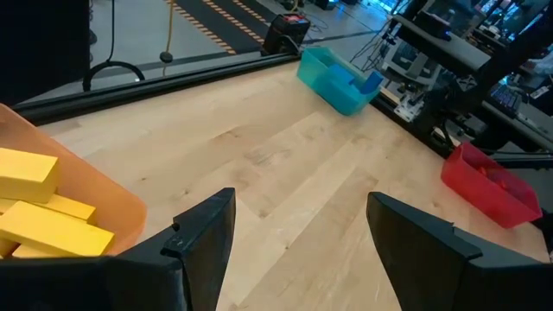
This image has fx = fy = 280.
[request] How far does the hand need to go straight ahead to be even with the orange tray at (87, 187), in inches?
[reply] approximately 5.5 inches
[request] Right or left: which way to slide the gripper toward the orange tray?
[reply] left
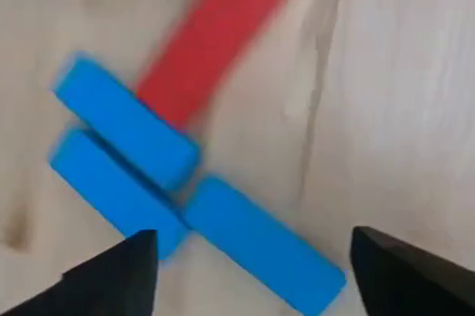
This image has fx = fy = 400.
[request] How far does the hand need to go straight ahead to be even with the small rectangular block at (155, 148), in inches?
[reply] approximately 3.1 inches
[request] Right or left: which way to slide the gripper toward the small rectangular block at (155, 148)?
[reply] left
